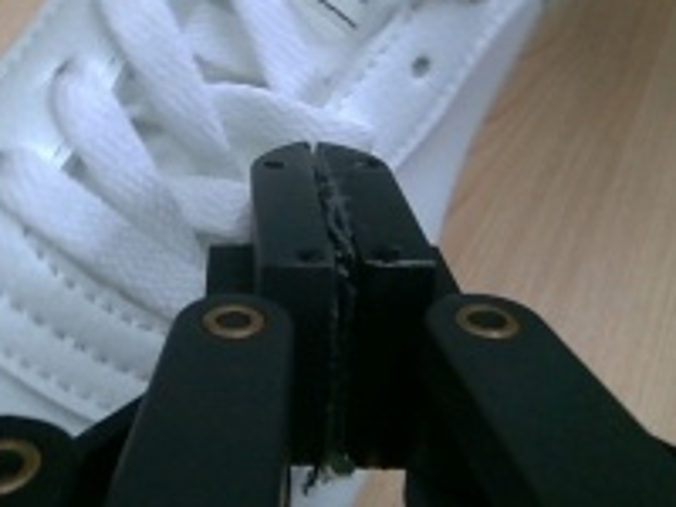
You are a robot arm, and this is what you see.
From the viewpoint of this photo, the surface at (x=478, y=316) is 7 centimetres away.
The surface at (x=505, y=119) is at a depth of 23 centimetres.
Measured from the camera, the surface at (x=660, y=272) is 24 centimetres away.
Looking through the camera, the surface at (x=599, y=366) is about 22 centimetres away.
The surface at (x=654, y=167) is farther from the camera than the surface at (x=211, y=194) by 15 centimetres.
